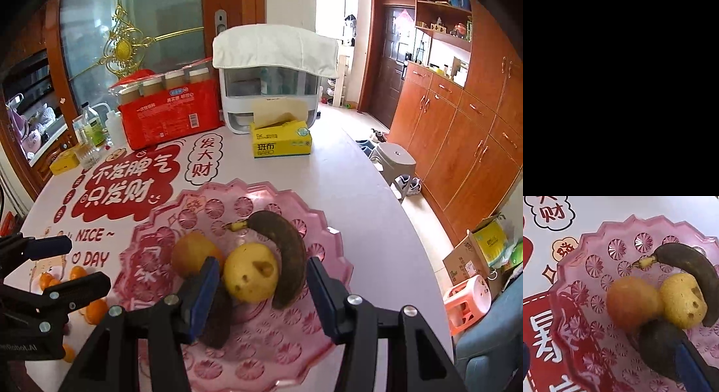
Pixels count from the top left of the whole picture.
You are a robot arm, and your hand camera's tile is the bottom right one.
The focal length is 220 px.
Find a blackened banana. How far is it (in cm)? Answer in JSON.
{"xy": [698, 275], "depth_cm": 27.7}
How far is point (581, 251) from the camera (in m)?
0.261
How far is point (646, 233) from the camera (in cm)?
30.4
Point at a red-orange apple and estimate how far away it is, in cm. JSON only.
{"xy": [632, 304], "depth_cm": 23.0}
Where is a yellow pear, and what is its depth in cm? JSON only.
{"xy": [683, 305], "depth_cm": 24.0}
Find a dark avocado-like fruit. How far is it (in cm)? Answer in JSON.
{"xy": [660, 352], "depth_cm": 21.9}
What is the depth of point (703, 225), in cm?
41.2
